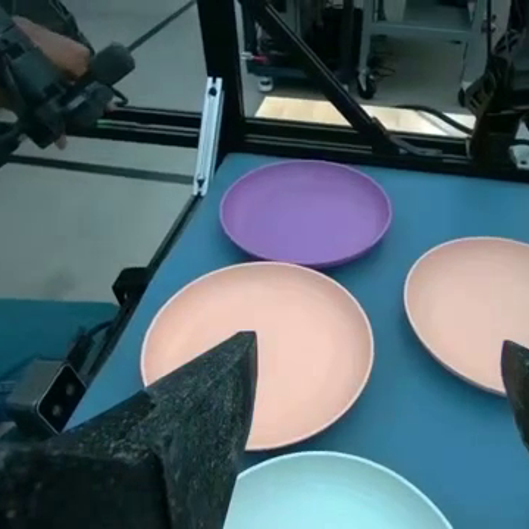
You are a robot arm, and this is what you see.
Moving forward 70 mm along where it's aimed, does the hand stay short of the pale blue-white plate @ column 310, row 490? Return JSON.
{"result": true}
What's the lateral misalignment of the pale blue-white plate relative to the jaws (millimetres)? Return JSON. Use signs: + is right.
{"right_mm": -22}
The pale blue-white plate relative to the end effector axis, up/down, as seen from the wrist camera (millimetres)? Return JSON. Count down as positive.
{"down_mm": 208}
